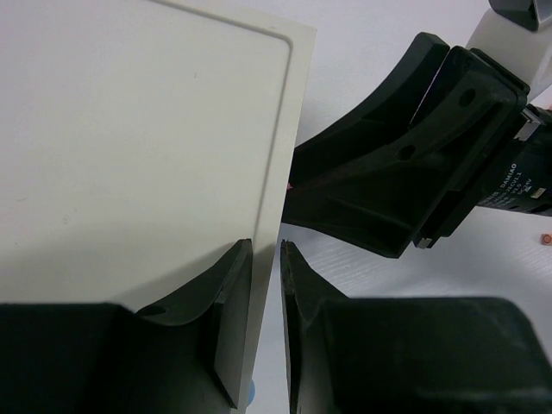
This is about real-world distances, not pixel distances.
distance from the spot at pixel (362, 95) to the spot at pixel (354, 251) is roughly 156 mm
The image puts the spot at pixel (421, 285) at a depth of 333 mm.
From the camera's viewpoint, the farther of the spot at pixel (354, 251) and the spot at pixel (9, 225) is the spot at pixel (354, 251).
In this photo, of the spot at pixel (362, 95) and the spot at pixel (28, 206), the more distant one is the spot at pixel (362, 95).
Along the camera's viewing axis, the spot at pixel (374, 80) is 343 mm out.
